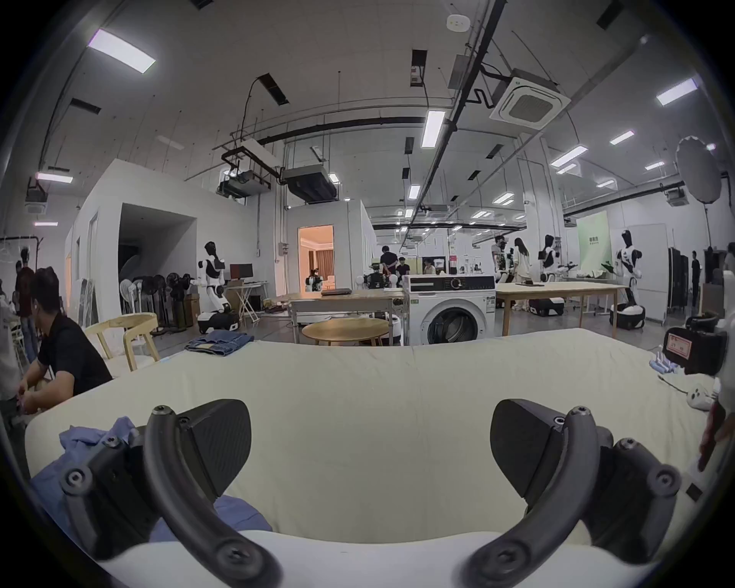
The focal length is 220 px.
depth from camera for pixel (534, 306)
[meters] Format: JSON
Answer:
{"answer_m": 3.40}
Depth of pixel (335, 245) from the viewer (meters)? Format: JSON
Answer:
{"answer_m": 6.25}
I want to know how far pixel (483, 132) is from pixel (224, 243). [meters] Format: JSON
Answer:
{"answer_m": 7.95}
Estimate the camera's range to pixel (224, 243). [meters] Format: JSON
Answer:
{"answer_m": 4.55}
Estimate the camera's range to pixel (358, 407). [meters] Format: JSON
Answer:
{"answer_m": 0.46}
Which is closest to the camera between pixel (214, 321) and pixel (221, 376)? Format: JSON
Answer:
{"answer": "pixel (221, 376)"}
